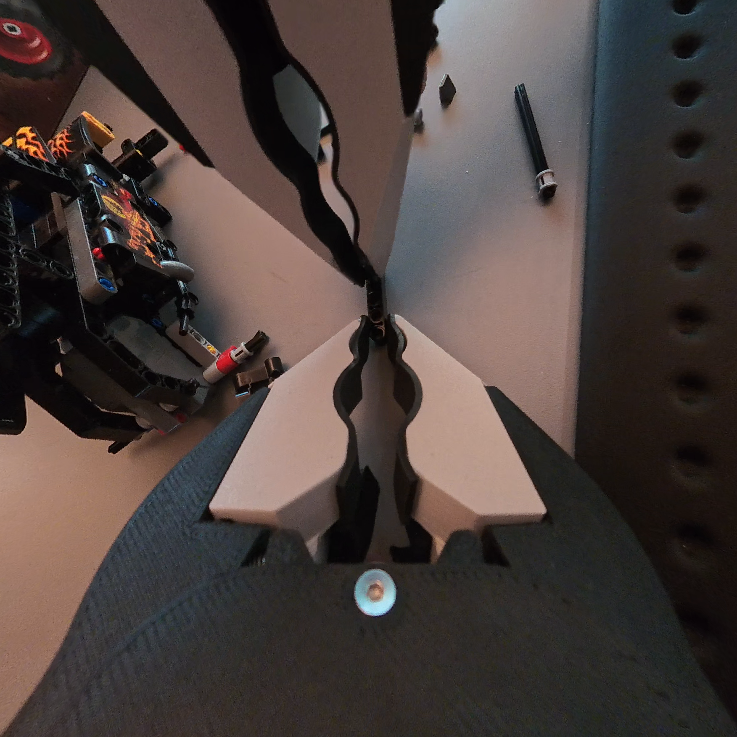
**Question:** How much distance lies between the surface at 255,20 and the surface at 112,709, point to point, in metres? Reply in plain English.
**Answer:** Straight-line distance, the surface at 255,20 to the surface at 112,709: 0.128 m.

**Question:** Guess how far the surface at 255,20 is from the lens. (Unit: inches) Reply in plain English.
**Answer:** Along the camera's viewing axis, the surface at 255,20 is 3.1 in out.

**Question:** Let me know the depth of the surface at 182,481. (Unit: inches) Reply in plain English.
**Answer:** In this image, the depth of the surface at 182,481 is roughly 2.8 in.

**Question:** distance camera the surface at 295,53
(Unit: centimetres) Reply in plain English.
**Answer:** The z-distance from the camera to the surface at 295,53 is 7.4 cm.

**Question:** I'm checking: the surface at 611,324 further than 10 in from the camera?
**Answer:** no

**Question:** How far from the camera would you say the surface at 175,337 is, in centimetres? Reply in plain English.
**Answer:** Relative to the camera, the surface at 175,337 sits at a depth of 15.7 cm.

